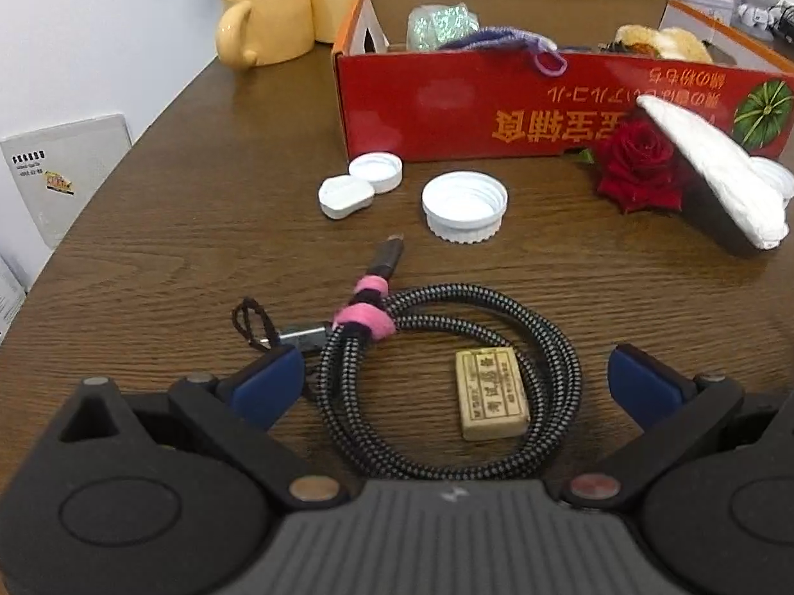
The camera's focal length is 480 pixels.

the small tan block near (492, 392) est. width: 2.3 centimeters.
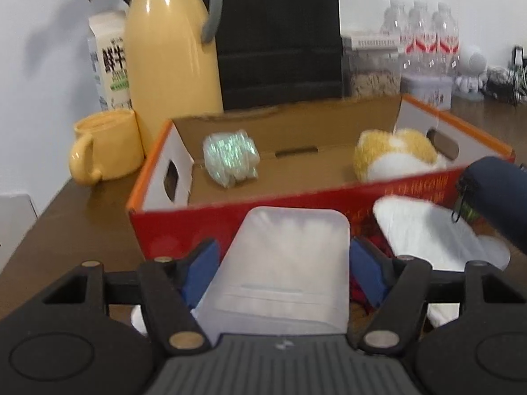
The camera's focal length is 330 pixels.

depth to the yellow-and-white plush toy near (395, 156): 31.4 centimeters.
